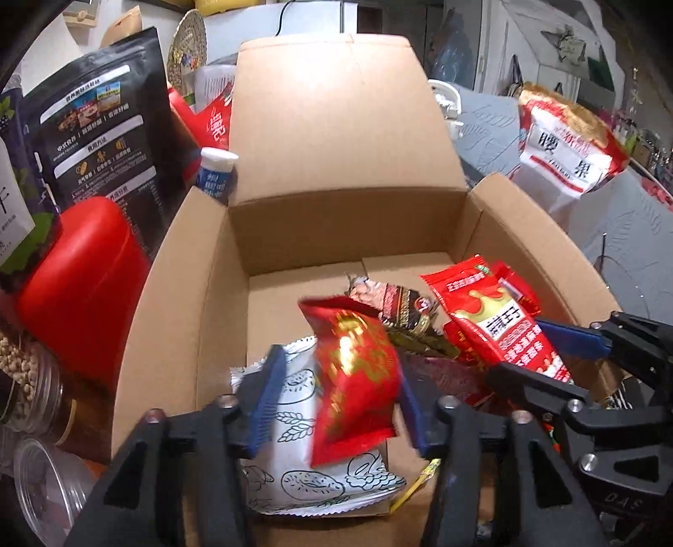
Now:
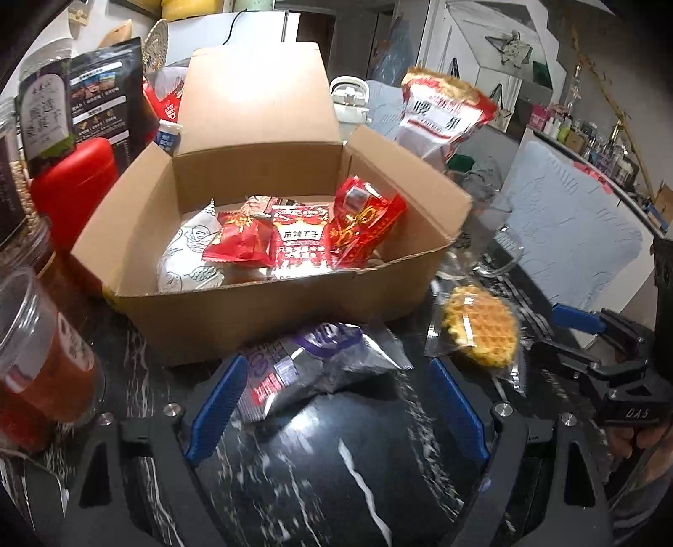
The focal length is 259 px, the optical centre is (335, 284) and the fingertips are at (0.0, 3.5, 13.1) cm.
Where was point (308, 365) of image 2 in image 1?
out of view
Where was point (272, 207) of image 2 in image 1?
[391, 303]
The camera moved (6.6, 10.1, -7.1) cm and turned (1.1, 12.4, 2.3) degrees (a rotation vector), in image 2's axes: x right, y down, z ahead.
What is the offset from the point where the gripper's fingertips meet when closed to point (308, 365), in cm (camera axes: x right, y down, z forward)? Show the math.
In image 1: out of view, so can't triangulate
Depth ≈ 15.6 cm
Right of the camera ≈ -1.6 cm
Down from the camera ≈ 5.1 cm
From the fingertips = (right, down, depth) - fingertips = (-1.6, 5.1, 15.6) - (0.0, 3.5, 13.1) = (-1.6, 1.6, 2.5) cm
Would the fingertips close on that exact spot? no
